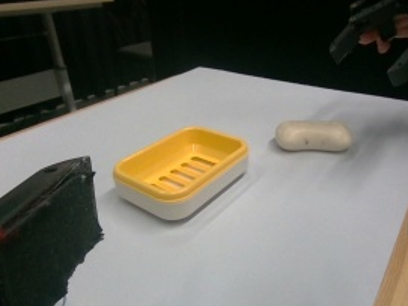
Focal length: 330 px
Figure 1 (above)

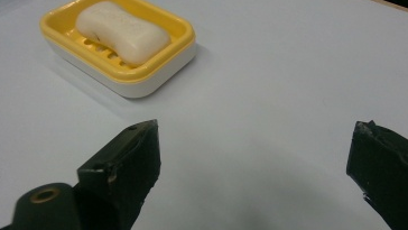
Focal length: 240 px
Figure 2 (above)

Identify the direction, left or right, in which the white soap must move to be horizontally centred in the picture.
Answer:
right
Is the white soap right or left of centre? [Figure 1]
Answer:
right
